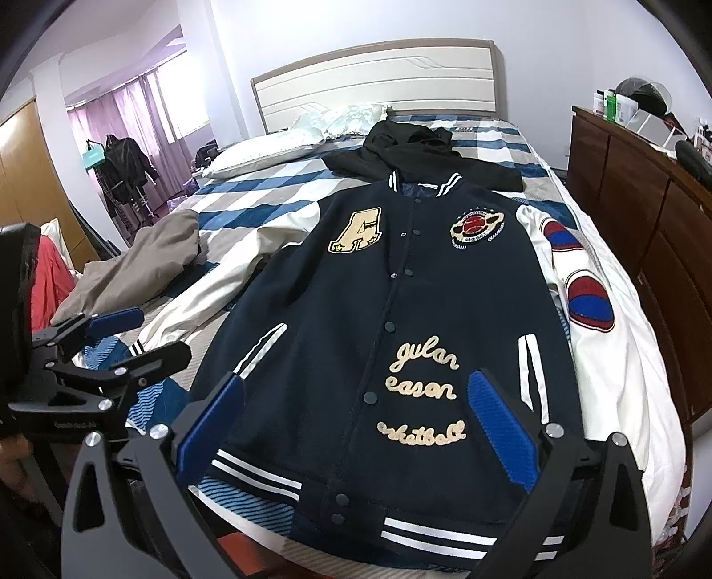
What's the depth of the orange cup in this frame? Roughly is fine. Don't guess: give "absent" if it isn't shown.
absent
Do you have the patched sleeve in sight?
Yes
